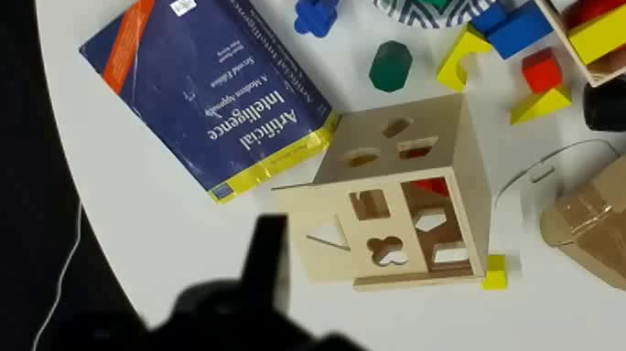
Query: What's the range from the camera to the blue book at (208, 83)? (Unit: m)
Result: 0.726 metres from the camera.
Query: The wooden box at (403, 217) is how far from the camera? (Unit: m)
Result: The depth is 0.657 metres.
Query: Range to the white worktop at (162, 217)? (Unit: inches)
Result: Roughly 36.5 inches from the viewpoint.
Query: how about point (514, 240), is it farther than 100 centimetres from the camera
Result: no
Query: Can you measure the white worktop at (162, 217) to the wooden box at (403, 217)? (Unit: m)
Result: Estimated: 0.399 metres.
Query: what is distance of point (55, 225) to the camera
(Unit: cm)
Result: The camera is 205.7 centimetres from point (55, 225).
